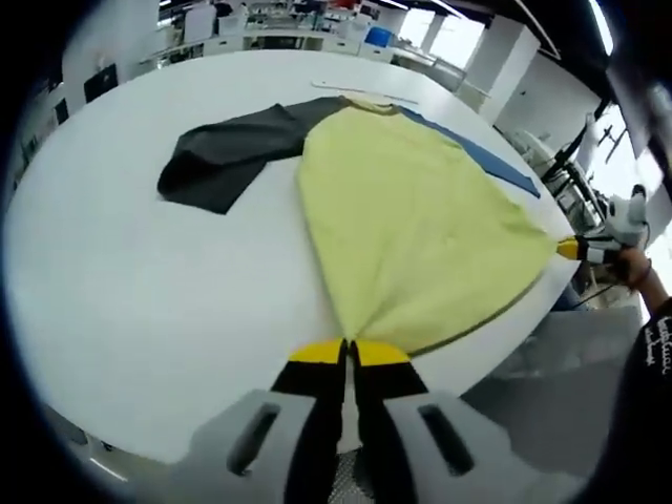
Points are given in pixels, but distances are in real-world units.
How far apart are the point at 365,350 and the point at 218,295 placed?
0.387ft

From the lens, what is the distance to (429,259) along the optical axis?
189 mm

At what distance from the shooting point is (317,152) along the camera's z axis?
0.243 metres

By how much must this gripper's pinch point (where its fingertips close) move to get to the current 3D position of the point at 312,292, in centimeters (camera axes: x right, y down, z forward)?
(-2.3, -1.5, 4.3)

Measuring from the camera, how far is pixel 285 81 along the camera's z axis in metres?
0.395

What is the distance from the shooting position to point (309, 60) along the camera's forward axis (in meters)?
0.567

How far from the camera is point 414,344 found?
5.79 inches

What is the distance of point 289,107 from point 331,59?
0.587 metres

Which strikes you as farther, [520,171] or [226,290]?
[520,171]

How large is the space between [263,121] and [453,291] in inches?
12.81

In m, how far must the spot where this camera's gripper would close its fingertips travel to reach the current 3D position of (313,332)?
0.036

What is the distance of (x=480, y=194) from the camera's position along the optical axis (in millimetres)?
279

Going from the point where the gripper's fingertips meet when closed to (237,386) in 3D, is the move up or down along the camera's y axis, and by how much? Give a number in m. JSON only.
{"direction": "down", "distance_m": 0.046}

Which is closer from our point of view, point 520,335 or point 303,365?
point 303,365

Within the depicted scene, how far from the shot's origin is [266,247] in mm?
178

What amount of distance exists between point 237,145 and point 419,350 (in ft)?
0.959

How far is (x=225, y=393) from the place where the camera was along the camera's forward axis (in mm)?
111

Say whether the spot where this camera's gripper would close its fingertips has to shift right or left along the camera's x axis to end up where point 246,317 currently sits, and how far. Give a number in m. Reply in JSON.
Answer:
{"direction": "left", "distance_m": 0.070}

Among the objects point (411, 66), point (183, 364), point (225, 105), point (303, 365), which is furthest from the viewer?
point (411, 66)

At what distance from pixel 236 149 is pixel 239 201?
0.082 metres

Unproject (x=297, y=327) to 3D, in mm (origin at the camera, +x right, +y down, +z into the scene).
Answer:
(-35, 58, 151)

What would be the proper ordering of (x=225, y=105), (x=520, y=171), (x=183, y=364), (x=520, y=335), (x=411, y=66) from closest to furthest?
1. (x=183, y=364)
2. (x=520, y=335)
3. (x=225, y=105)
4. (x=520, y=171)
5. (x=411, y=66)

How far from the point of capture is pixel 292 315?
154 mm

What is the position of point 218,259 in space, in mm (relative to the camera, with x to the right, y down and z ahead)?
(-104, 11, 161)

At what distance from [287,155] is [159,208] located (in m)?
0.162

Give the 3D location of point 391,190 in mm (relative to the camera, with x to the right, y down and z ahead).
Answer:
(49, -60, 230)
